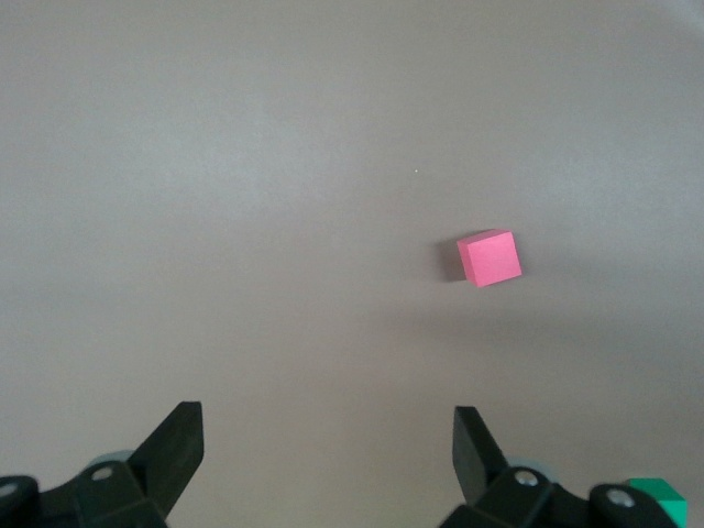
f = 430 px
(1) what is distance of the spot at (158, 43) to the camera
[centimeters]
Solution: It's 57.7 cm away.
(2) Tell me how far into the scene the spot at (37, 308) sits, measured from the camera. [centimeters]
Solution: Around 64.1 cm.
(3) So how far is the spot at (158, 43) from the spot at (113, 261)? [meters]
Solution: 0.314 m or so.
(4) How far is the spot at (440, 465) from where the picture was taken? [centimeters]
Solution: 66.1 cm, roughly.
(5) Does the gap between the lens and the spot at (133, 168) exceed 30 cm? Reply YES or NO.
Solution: YES.
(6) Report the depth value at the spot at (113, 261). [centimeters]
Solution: About 62.6 cm.
